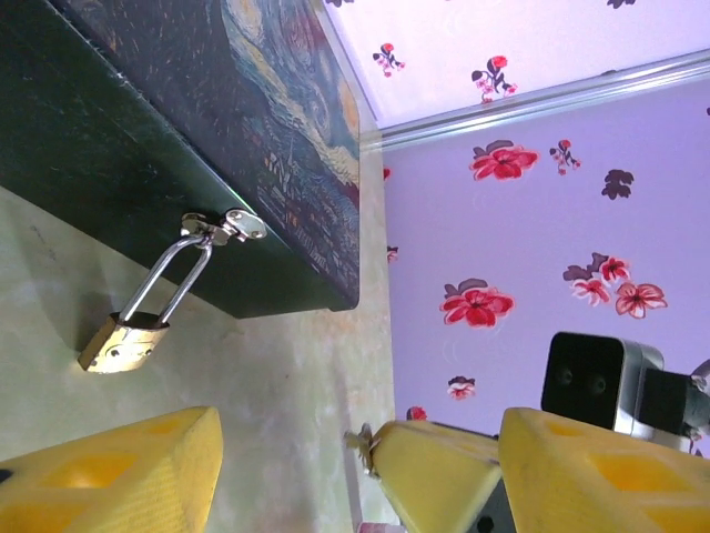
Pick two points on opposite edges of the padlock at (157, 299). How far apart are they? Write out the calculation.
Physical size ≈ 7.5 cm
Edges: (101, 372), (207, 235)
Apparent size = √((207 - 101)² + (372 - 235)²) = 173 px
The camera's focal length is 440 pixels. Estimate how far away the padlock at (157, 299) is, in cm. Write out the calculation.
Distance = focal length × physical size / apparent size = 440 × 7.5 / 173 = 19.1 cm
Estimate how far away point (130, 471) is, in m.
0.07
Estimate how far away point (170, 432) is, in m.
0.08
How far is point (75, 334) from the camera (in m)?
0.18
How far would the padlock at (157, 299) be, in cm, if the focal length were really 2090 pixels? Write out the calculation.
Distance = focal length × physical size / apparent size = 2090 × 7.5 / 173 = 90.6 cm
